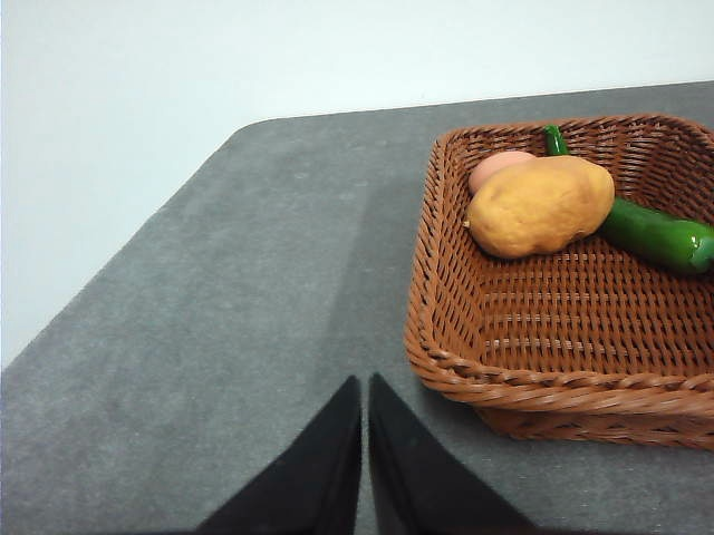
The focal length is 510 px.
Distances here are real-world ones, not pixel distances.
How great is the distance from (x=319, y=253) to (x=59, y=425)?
0.674ft

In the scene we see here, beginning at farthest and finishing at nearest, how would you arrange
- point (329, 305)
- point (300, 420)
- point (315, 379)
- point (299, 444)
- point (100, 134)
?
point (100, 134) > point (329, 305) > point (315, 379) > point (300, 420) > point (299, 444)

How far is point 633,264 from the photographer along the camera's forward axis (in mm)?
322

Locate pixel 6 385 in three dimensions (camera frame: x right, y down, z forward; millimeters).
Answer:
(-223, 73, 315)

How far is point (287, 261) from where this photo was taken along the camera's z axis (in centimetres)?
39.9

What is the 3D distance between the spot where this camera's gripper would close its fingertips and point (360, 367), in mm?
170

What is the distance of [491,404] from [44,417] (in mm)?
251

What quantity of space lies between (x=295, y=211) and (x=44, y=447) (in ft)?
0.894

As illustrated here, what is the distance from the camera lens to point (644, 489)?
0.697 feet

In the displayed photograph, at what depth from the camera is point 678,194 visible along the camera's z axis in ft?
1.192

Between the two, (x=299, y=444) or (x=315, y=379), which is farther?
(x=315, y=379)

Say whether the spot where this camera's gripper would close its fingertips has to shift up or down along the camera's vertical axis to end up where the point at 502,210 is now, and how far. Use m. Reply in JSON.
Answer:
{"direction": "up", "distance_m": 0.066}

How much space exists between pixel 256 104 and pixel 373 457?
0.696 m

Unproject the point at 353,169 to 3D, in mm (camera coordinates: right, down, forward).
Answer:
(-13, -106, 544)

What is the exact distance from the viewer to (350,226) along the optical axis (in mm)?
434

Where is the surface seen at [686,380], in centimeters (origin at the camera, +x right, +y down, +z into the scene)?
(11.4, 4.0, 18.1)

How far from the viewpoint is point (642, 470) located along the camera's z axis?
22.0 centimetres

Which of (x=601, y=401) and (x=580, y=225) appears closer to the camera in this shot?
(x=601, y=401)

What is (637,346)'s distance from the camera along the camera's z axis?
26.6 centimetres

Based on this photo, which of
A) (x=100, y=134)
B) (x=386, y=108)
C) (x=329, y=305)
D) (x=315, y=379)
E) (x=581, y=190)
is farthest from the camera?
(x=100, y=134)

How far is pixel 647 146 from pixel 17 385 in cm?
47.1

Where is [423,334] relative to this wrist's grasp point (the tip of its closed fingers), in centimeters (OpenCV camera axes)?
(2.4, -0.1, 9.3)

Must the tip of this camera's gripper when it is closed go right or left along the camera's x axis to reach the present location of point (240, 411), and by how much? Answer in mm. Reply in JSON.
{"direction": "left", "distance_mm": 68}

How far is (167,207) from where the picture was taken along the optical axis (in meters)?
0.518

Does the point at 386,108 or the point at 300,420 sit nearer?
the point at 300,420

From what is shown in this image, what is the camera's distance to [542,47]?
649 millimetres
